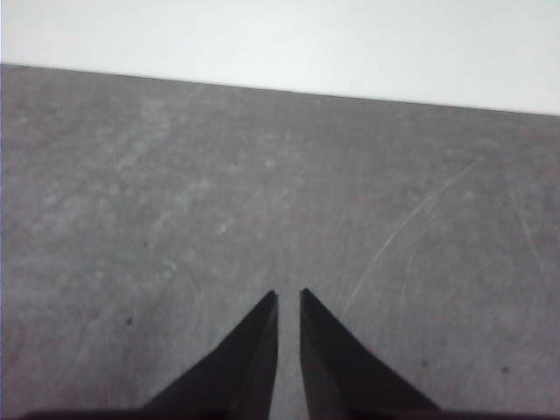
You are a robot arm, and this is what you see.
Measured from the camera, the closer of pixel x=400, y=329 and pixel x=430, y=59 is pixel x=400, y=329.
